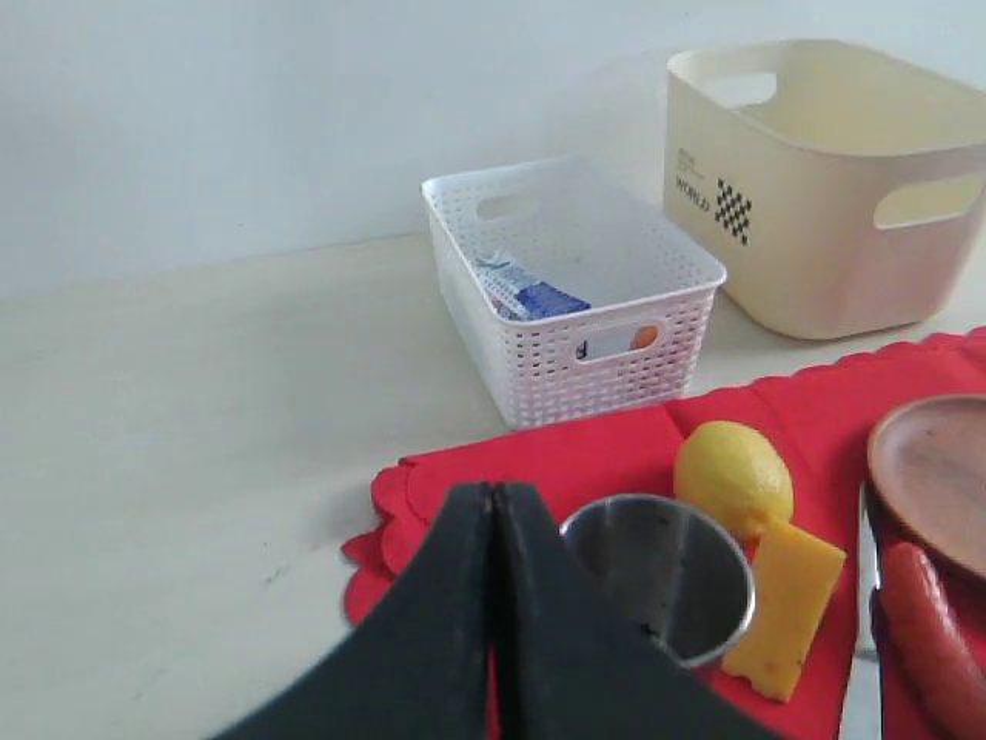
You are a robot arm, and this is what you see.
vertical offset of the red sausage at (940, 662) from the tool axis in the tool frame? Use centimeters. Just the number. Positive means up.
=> -16.6
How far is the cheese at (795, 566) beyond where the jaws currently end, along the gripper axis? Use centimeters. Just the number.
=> 18.1
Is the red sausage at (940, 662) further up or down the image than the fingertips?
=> down
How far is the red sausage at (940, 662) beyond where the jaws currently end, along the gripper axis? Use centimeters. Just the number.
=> 14.9
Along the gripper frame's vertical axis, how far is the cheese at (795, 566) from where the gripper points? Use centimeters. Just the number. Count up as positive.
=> -14.3
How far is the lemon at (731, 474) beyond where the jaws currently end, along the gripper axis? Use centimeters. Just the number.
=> 22.1
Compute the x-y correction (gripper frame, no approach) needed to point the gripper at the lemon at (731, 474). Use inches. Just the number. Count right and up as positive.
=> 4.5, -4.7
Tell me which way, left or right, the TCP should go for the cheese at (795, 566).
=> right
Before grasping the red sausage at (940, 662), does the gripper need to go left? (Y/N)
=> N
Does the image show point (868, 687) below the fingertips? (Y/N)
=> Y
